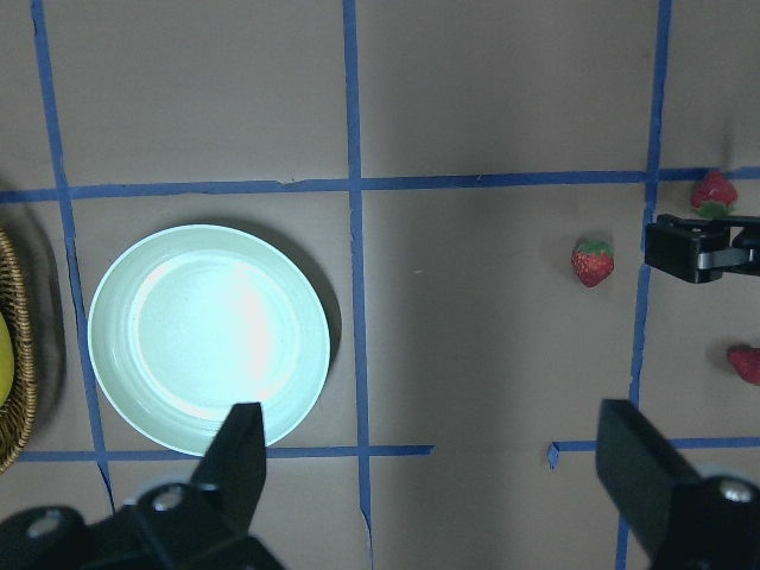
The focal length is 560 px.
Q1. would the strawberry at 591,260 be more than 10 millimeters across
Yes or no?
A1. yes

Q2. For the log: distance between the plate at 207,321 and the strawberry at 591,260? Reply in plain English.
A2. The 3D distance between the plate at 207,321 and the strawberry at 591,260 comes to 316 millimeters.

